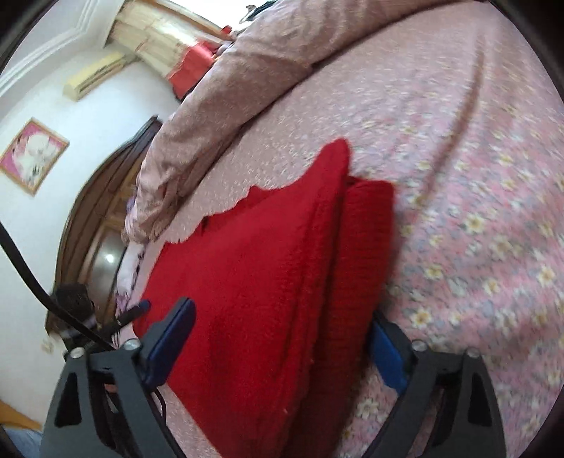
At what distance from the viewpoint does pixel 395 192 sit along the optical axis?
111mm

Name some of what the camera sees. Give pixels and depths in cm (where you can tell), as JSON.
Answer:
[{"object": "black cable", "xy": [25, 268]}, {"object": "garment", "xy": [268, 268]}, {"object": "wooden headboard", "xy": [87, 217], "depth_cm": 113.6}]

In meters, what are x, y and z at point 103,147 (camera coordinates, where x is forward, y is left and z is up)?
(1.303, 1.455, 0.799)

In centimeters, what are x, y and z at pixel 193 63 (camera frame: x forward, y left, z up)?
(157.8, 83.3, 186.5)

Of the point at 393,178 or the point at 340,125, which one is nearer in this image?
the point at 393,178

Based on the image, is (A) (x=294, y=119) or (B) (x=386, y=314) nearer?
(B) (x=386, y=314)

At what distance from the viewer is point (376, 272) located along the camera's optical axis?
87 mm

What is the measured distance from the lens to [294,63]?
0.289 m

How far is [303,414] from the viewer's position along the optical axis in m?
0.075

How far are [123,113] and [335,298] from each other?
93.90 inches

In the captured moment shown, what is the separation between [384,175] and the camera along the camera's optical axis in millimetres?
123

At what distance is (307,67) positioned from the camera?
0.976ft

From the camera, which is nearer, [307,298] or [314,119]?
[307,298]

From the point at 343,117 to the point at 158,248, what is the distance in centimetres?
69.1

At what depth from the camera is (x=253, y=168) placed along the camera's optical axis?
30.5cm

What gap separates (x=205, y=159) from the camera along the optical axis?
48.6 centimetres

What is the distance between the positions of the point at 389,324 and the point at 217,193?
0.367 m

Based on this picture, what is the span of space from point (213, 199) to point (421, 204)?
35.5 centimetres
